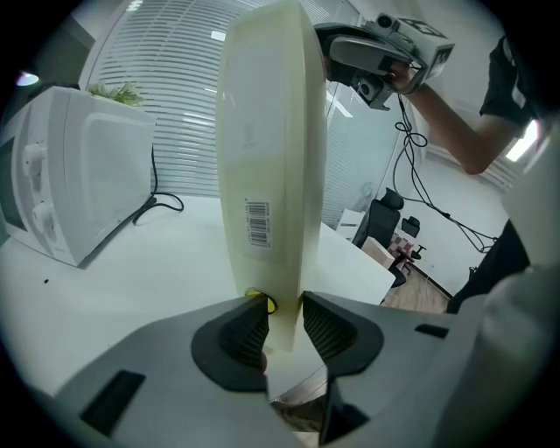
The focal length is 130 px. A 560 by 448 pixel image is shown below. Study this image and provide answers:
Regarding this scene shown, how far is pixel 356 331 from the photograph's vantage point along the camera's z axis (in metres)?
0.047

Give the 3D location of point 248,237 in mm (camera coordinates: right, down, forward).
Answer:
(-24, 8, 95)

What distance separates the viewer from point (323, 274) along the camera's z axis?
31.8 cm

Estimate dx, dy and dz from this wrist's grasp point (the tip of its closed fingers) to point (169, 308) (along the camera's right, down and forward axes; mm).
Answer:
(-166, 61, 23)

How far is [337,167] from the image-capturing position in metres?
0.804

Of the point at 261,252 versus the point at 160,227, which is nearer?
the point at 261,252

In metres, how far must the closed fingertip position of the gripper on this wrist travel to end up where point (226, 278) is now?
0.162

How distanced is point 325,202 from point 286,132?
0.919 m

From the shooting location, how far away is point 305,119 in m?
0.062

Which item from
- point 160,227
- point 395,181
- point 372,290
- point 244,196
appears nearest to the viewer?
point 244,196

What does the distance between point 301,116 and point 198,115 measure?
552mm

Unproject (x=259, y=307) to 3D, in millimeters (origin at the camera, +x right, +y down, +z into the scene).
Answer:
(-17, 60, 88)

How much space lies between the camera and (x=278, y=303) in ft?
0.336

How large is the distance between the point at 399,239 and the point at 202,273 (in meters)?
1.876

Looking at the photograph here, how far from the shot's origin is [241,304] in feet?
0.262

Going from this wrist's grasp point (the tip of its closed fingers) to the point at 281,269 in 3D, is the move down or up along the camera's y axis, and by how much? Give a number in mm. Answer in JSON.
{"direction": "up", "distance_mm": 22}

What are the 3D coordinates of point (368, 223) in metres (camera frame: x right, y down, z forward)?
(0.898, -0.032, 1.231)

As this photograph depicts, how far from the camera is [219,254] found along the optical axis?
10.51 inches

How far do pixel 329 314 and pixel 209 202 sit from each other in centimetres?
52.5

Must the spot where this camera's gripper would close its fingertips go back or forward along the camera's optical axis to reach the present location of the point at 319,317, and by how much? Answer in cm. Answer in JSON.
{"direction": "back", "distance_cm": 2.9}

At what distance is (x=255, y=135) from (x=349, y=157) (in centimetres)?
99.1

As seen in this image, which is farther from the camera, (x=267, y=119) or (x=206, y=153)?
(x=206, y=153)

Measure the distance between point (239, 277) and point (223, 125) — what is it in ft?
0.392

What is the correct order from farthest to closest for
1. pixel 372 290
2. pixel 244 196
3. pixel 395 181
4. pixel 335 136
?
pixel 395 181 → pixel 335 136 → pixel 372 290 → pixel 244 196

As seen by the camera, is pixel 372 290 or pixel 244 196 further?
pixel 372 290

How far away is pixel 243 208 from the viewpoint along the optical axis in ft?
0.290

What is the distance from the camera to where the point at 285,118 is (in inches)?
2.45
